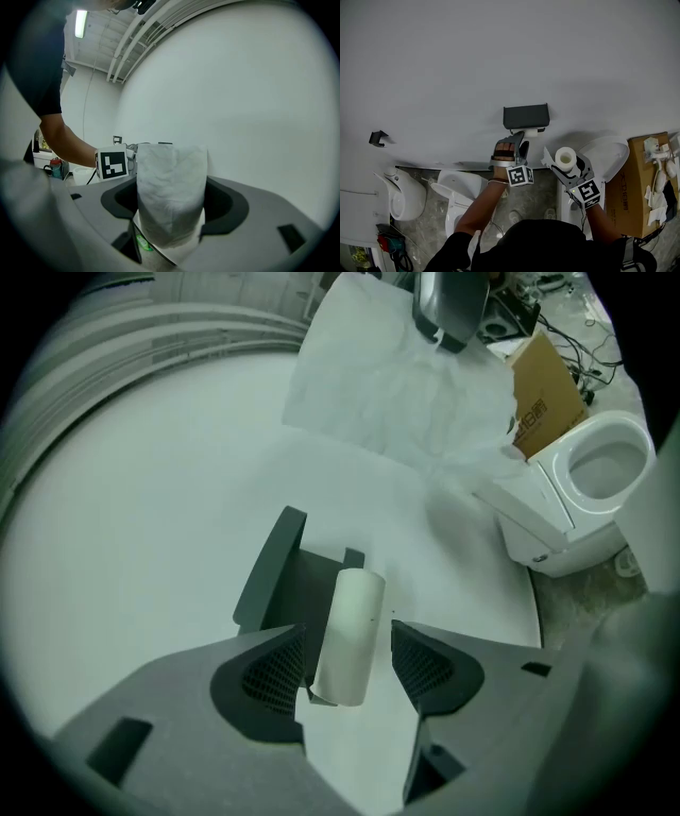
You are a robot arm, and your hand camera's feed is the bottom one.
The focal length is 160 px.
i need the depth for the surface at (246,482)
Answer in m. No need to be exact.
0.24 m
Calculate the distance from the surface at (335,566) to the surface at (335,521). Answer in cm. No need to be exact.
8 cm
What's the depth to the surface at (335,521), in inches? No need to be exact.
10 in
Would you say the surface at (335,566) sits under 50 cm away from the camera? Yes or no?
yes
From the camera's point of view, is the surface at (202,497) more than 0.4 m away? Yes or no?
no
